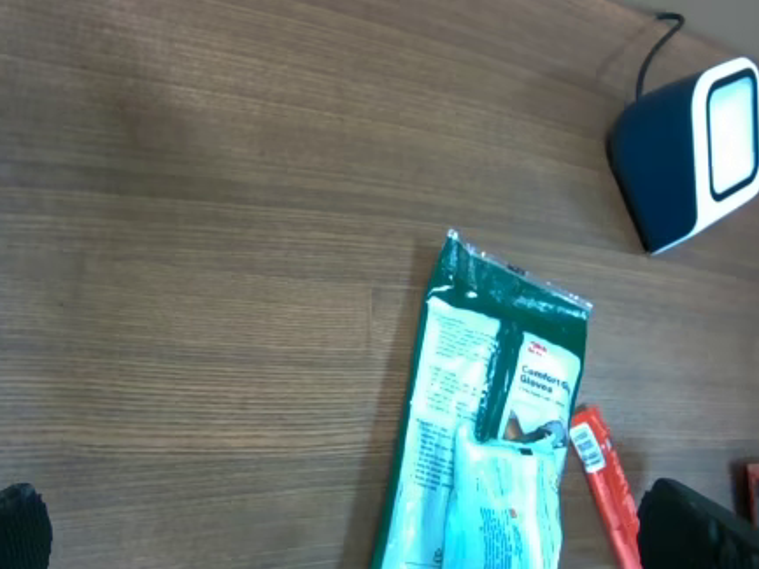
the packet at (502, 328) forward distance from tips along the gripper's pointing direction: 0.258 meters.
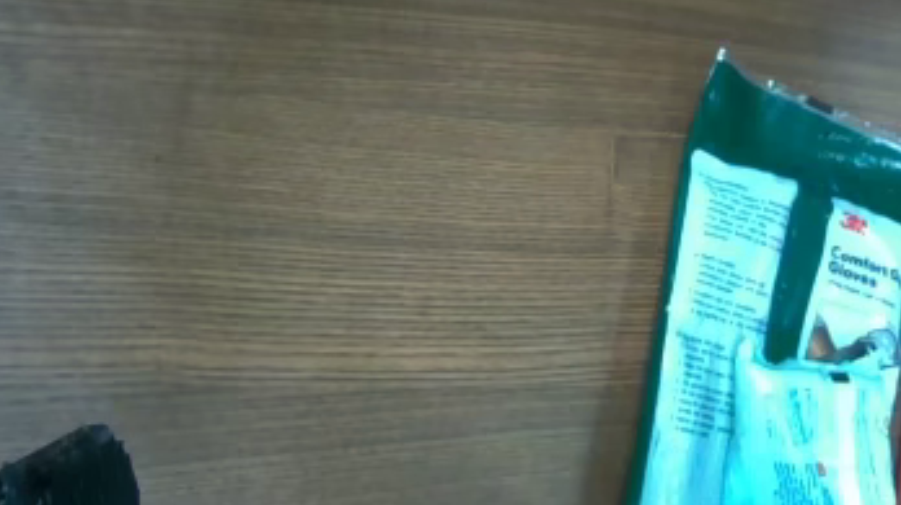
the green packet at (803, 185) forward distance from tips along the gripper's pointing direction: 0.262 meters.
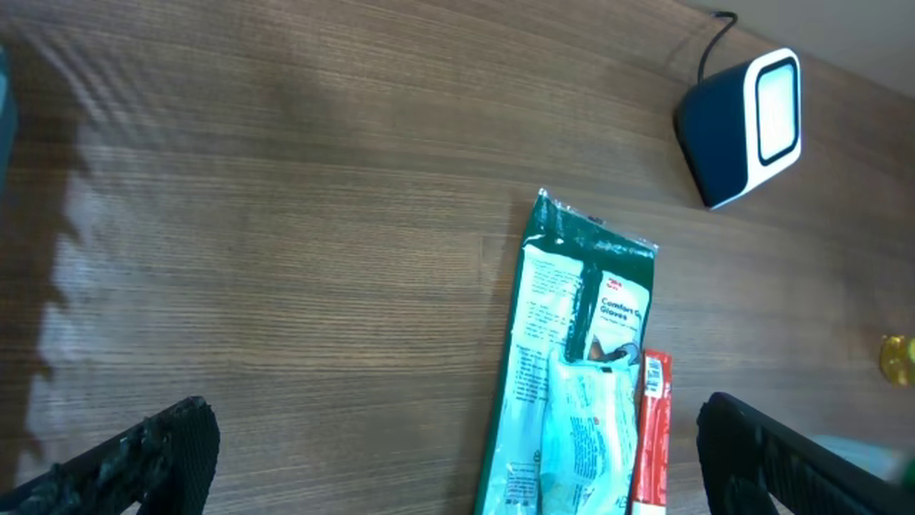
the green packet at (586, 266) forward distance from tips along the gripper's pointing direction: 0.260 meters.
